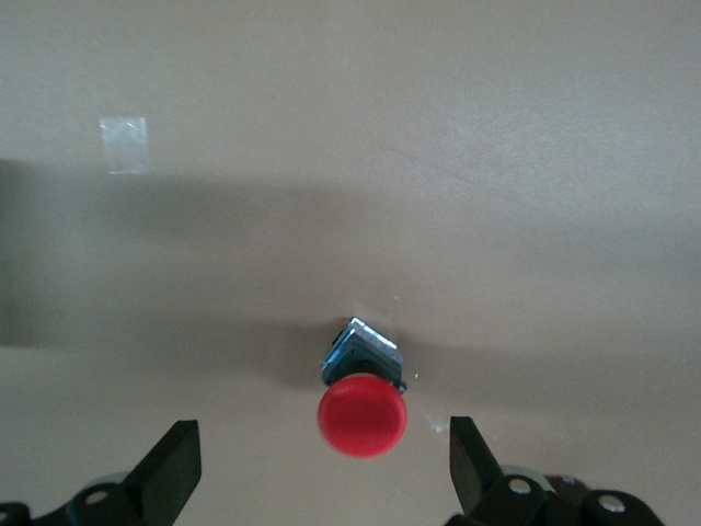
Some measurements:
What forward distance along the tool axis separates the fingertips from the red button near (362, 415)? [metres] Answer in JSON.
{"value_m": 0.015}
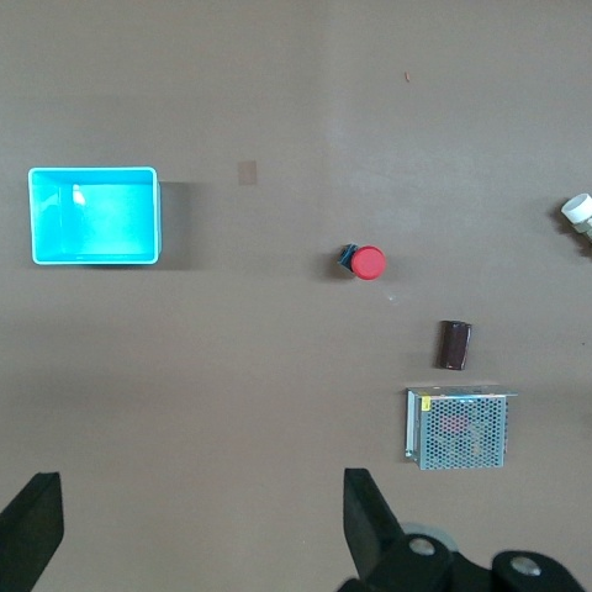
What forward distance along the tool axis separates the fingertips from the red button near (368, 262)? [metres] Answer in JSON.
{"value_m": 0.387}
